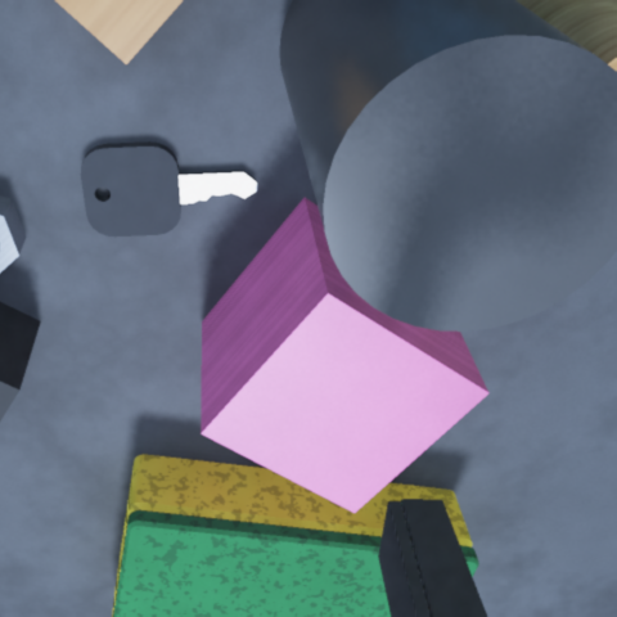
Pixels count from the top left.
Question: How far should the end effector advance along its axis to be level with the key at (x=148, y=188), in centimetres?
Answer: 10.2

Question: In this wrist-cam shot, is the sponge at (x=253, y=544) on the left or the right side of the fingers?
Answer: right

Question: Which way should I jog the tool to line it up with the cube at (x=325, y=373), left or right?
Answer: right

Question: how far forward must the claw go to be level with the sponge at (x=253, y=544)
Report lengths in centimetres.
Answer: 7.5

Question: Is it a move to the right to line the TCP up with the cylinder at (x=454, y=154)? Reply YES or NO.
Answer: YES

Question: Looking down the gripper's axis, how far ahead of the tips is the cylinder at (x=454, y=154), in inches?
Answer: 1.0

